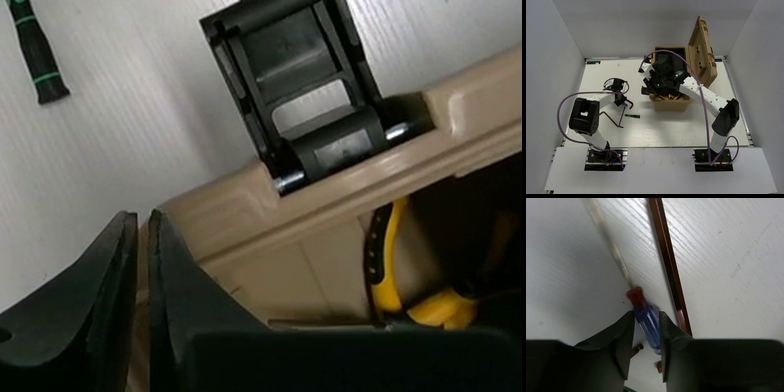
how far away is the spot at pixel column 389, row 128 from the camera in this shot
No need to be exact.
20 centimeters.
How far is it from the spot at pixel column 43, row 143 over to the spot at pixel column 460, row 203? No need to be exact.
24 centimeters.
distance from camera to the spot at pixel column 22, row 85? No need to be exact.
34 centimeters.
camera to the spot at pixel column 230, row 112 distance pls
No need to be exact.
35 centimeters.
